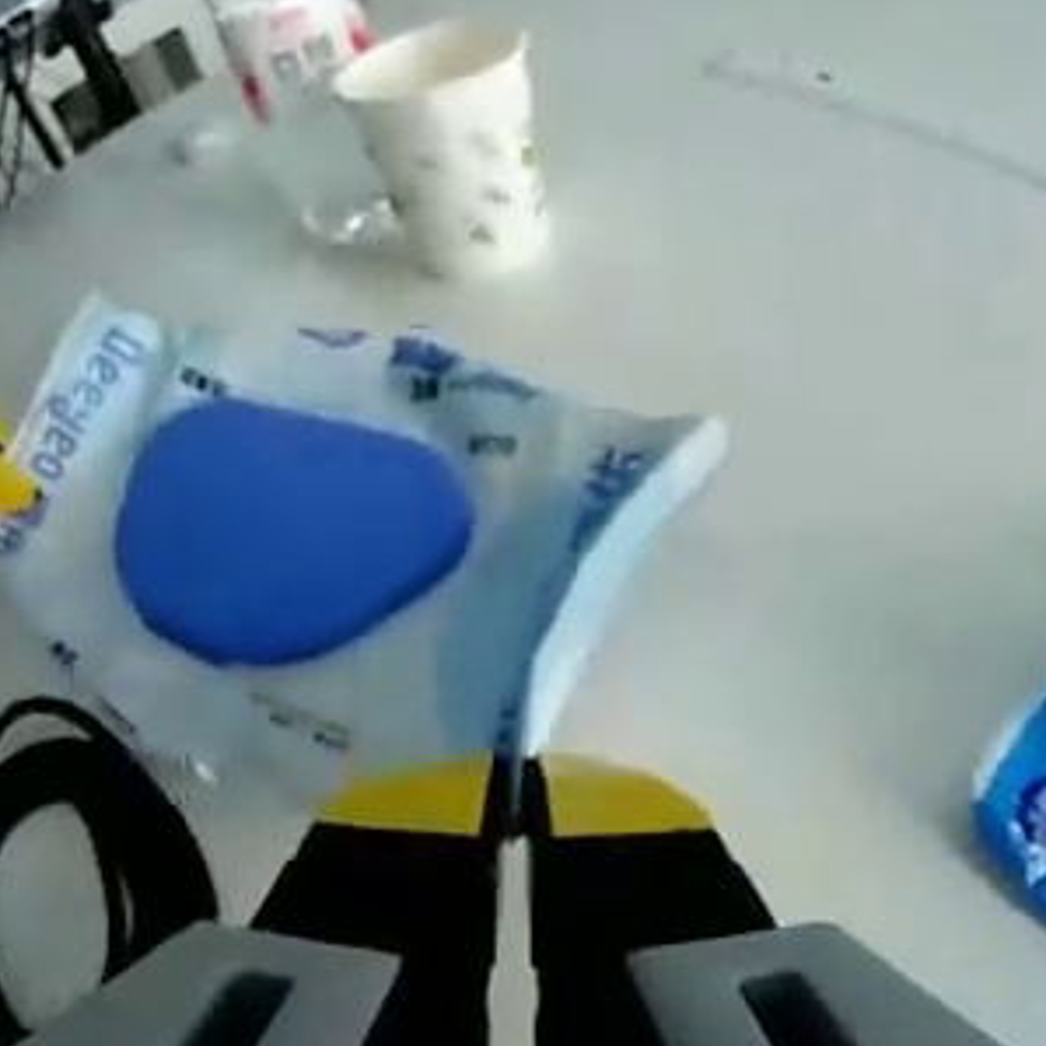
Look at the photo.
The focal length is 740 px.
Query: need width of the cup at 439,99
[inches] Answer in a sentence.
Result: The physical width of the cup at 439,99 comes out to 2 in.
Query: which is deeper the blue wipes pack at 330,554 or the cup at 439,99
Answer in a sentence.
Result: Checking the blue wipes pack at 330,554 against the cup at 439,99, the farther from the camera turns out to be the cup.
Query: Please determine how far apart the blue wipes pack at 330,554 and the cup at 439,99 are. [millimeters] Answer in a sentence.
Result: The direct distance between the blue wipes pack at 330,554 and the cup at 439,99 works out to 138 mm.
